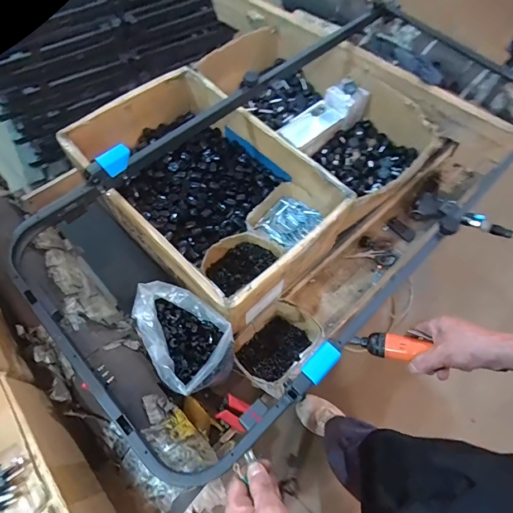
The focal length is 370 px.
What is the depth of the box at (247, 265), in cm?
76.7
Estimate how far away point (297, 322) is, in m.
0.66
